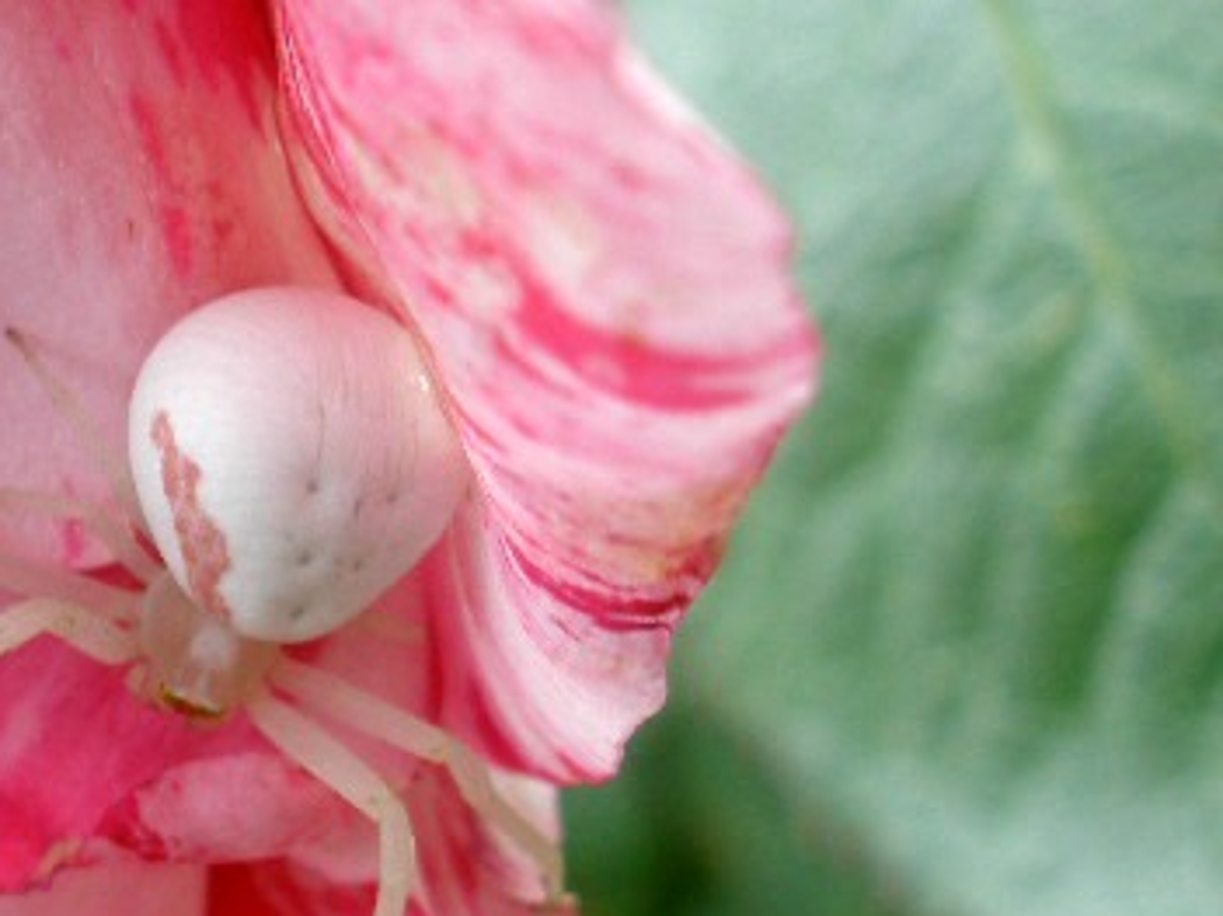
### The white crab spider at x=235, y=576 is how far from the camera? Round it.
About 10 cm

